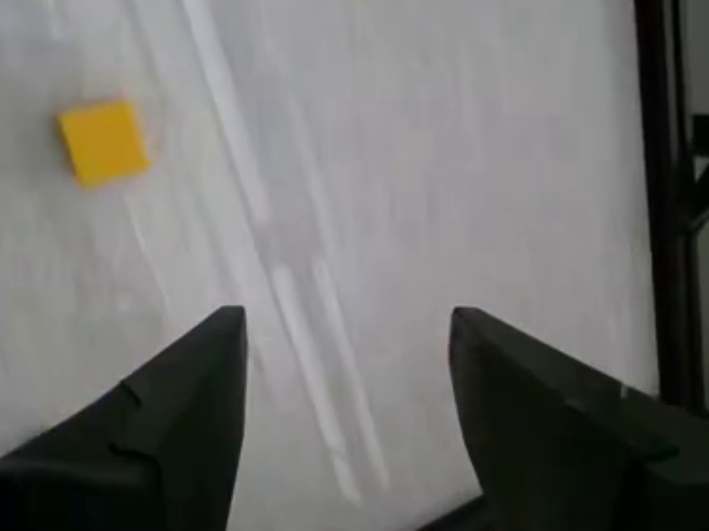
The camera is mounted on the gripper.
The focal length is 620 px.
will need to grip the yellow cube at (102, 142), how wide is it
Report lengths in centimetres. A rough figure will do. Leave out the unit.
3
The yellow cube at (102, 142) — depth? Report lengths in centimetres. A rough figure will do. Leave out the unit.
26
